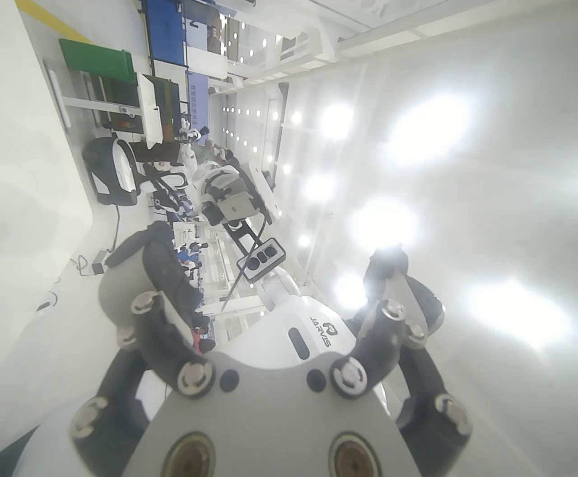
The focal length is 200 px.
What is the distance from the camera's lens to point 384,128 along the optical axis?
633.0 cm

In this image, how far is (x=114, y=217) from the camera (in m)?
2.695

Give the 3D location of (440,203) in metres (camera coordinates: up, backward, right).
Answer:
(0.841, -5.110, 4.112)

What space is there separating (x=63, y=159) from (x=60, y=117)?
74.02 inches

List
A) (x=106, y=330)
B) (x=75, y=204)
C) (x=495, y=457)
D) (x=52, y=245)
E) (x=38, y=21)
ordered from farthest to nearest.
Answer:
(x=495, y=457)
(x=106, y=330)
(x=38, y=21)
(x=75, y=204)
(x=52, y=245)

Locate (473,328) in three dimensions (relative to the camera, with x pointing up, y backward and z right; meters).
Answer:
(-2.162, -4.761, 4.623)

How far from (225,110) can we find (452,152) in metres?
10.939

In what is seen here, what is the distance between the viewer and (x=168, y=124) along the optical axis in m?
2.577

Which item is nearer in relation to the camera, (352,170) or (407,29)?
(407,29)

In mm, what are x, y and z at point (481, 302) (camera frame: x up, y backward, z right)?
(-1486, -4587, 4639)

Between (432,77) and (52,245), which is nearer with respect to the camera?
(52,245)

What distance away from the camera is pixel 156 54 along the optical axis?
5.767 metres

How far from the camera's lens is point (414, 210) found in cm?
564.4

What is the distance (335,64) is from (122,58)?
8896 millimetres

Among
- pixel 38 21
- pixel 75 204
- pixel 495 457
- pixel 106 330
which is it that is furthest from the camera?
pixel 495 457

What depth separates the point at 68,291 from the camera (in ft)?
5.352

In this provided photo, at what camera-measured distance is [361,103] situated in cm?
703.7

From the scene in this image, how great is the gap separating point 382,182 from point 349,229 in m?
1.964

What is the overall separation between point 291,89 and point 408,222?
9174 millimetres

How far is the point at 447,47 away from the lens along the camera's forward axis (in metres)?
4.851

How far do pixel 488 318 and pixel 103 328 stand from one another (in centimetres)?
708.1

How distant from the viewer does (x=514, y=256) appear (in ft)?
13.416
